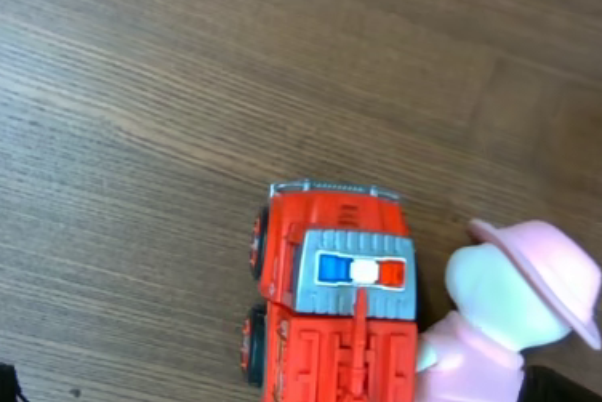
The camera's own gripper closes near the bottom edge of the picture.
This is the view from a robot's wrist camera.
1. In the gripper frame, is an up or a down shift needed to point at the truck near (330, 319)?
Down
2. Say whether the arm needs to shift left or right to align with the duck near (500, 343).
Right
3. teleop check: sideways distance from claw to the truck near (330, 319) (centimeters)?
Right by 2.0 cm
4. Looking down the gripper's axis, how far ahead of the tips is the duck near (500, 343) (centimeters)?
9.0 cm
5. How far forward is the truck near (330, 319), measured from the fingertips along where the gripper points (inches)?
2.6 in
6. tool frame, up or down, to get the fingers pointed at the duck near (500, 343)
Down
